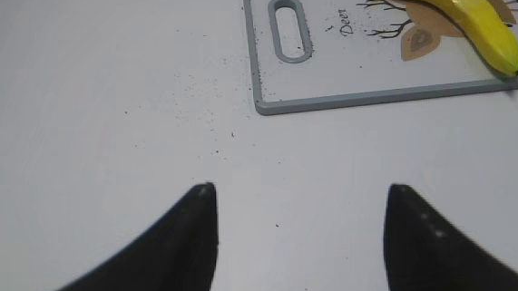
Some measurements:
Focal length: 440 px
Checking alignment with the board seen at (363, 89): does the arm go left or right?
Going by the photo, right.
How far must I push the gripper forward so the fingertips line up with the board seen at (363, 89), in mm?
314 mm along the approach axis.
